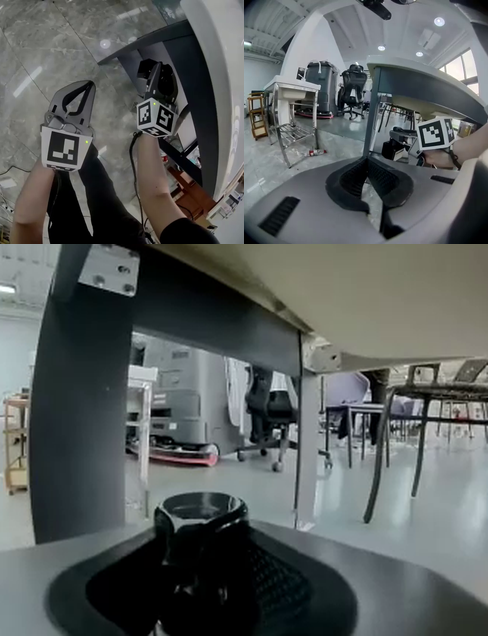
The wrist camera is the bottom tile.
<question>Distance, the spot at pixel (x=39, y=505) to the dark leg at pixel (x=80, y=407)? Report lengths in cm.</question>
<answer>Roughly 7.1 cm in a straight line.</answer>
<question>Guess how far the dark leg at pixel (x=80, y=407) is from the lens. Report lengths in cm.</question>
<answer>Depth: 12.2 cm.</answer>
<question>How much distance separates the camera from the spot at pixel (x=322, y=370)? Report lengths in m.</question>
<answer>0.358 m, roughly.</answer>
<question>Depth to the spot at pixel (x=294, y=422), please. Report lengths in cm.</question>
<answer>The depth is 140.5 cm.</answer>
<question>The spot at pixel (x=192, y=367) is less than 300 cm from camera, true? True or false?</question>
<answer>true</answer>
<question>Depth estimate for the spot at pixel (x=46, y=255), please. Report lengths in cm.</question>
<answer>172.1 cm or so.</answer>
